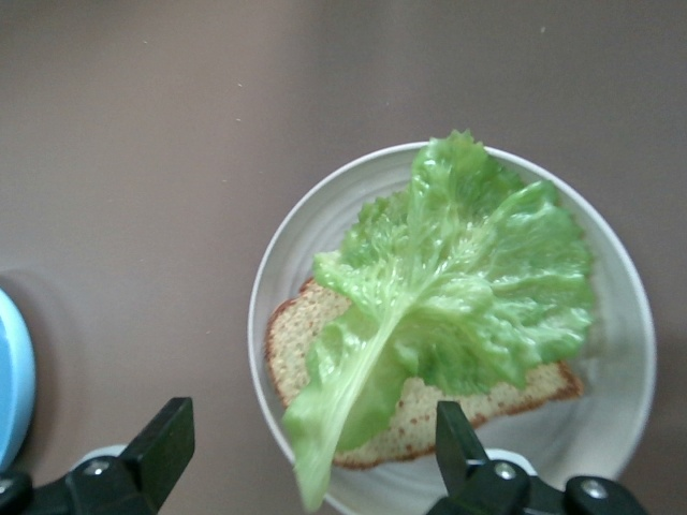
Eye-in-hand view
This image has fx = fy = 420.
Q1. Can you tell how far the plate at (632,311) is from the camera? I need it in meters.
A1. Approx. 0.176 meters.

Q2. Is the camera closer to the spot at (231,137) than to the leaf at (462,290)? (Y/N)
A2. N.

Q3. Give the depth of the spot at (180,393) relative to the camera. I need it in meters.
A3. Approx. 0.295 meters.

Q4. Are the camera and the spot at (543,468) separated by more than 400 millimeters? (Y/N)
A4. N.

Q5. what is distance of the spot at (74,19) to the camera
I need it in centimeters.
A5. Approx. 37.0 centimeters.

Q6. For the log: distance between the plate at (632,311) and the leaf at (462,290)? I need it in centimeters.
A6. Approx. 7.2 centimeters.

